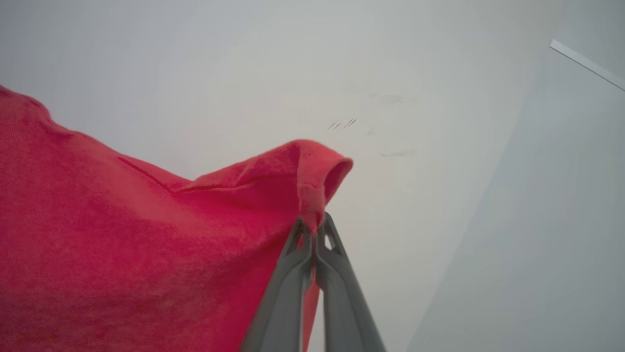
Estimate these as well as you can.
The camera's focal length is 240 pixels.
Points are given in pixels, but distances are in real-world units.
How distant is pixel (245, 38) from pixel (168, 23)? 128 mm
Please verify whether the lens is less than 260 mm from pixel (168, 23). no
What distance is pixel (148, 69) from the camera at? 387 mm
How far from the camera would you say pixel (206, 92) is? 395 mm
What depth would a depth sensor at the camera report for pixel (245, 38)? 389 mm
